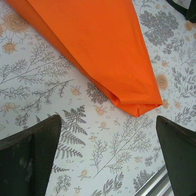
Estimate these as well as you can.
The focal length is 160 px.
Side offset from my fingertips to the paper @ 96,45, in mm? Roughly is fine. 23 millimetres left
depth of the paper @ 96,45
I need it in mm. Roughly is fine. 299 millimetres
